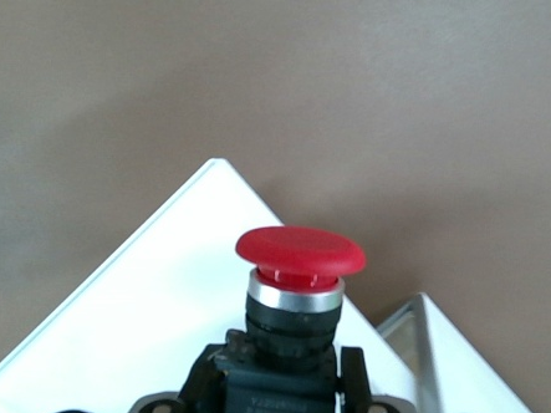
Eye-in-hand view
- If I'm looking through this camera, how far away is the spot at x=59, y=55?
- 46.1 centimetres
- What is the distance between the camera and the red cap at pixel x=300, y=251?
- 14.5 centimetres
- Is the spot at x=544, y=129 more than 71 centimetres from where the picture was taken?
- no
- What distance is the spot at x=128, y=46 from the camera at?
- 44.3 centimetres
- Given the spot at x=503, y=199 and the spot at x=297, y=388, return the one closer to the camera.
- the spot at x=297, y=388
- Camera distance of the spot at x=341, y=10?
- 39.3 centimetres
- Depth estimate for the spot at x=169, y=123, please.
- 44.7 centimetres
